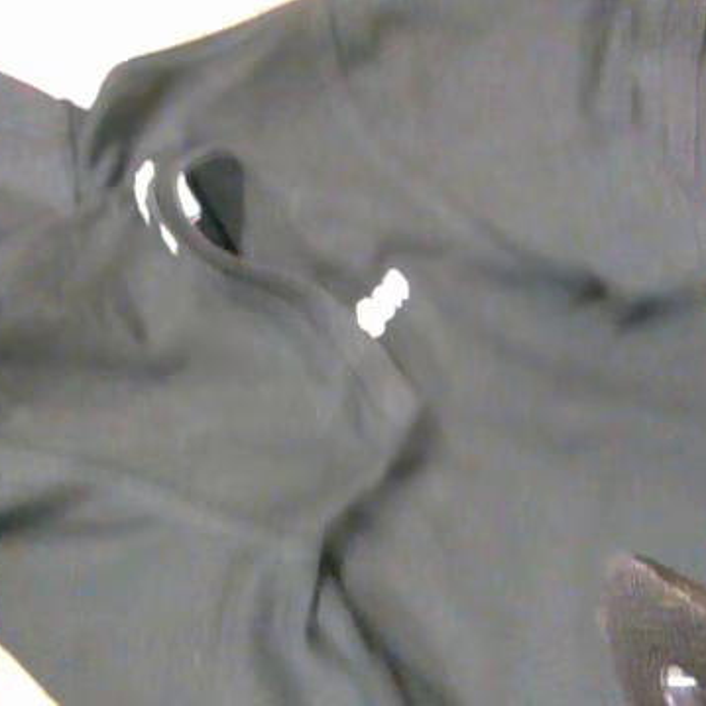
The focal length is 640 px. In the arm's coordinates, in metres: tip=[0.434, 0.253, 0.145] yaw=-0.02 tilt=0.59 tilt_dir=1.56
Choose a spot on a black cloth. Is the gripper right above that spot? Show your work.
Black cloth: pixel (297, 510)
Spot straight below the gripper: (312, 504)
Offset right in the image ~ -0.006 m
Offset up in the image ~ -0.002 m
Image right, in the arm's axes = (cos(yaw), sin(yaw)) = (cos(-0.02), sin(-0.02)) = (1.000, -0.020)
Image up, in the arm's axes = (-sin(yaw), cos(yaw)) = (0.020, 1.000)
Move = offset right * image right + offset up * image up = -0.006 * (1.000, -0.020) + (-0.002) * (0.020, 1.000) = (-0.006, -0.002) m
New position = tip + move = (0.434, 0.253) + (-0.006, -0.002) = (0.428, 0.251) m
Length of the move = sqrt((-0.006)**2 + (-0.002)**2) = 0.006 m
Lined up (within 0.02 m)? 0.006 < 0.02, so yes
